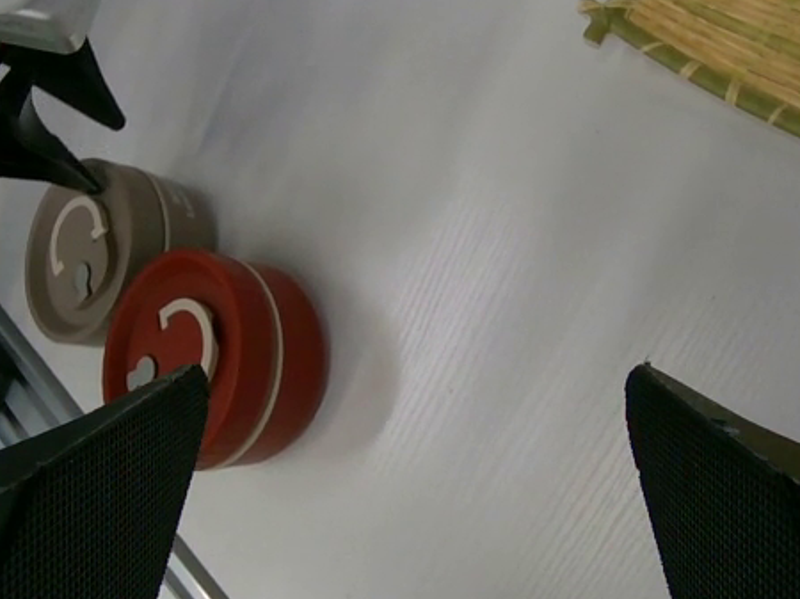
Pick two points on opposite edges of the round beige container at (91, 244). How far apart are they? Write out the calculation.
Physical size ≈ 12.2 cm
Edge pixels: (29, 305), (171, 184)
Apparent size = √((171 − 29)² + (305 − 184)²) = 187 px
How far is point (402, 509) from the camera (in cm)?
34.3
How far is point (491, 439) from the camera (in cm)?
32.3
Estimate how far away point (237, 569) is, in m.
0.396
